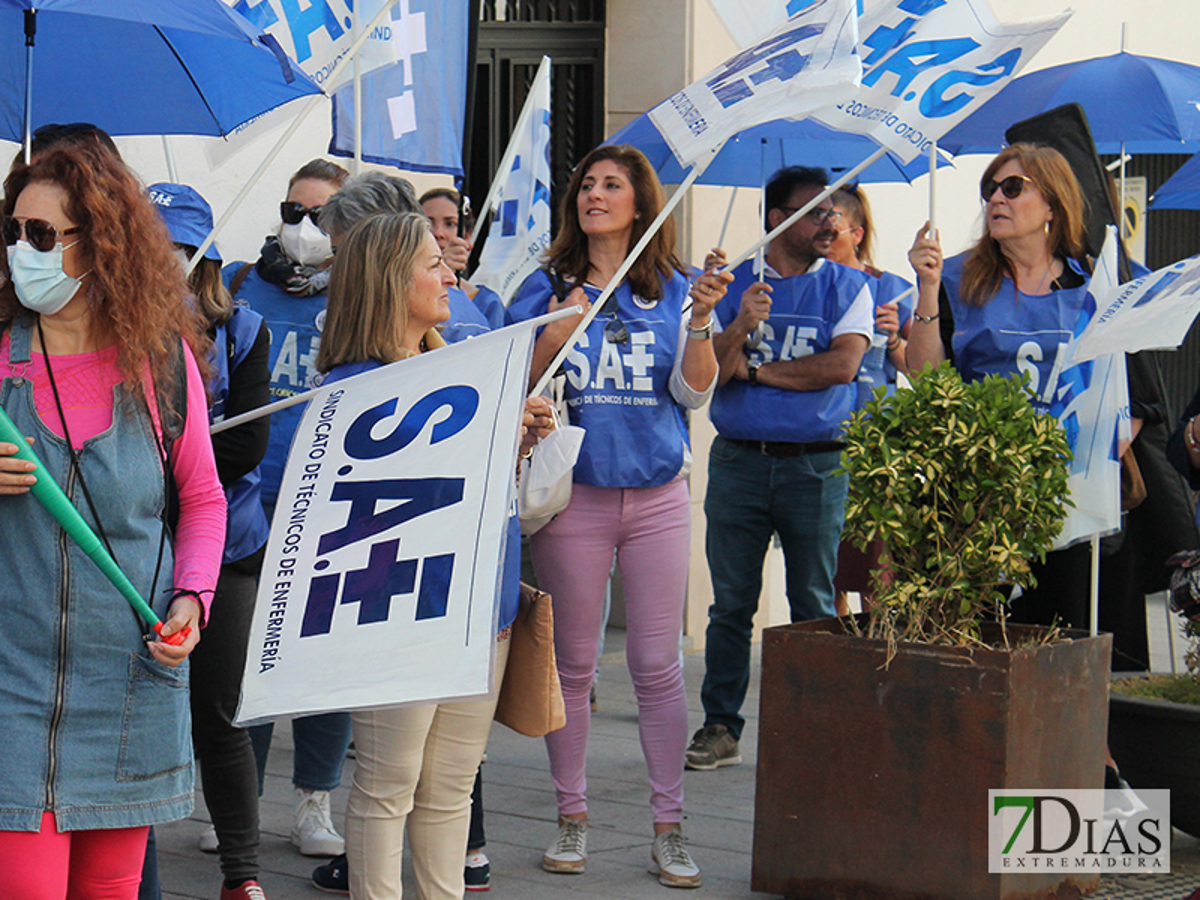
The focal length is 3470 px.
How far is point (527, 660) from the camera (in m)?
8.70
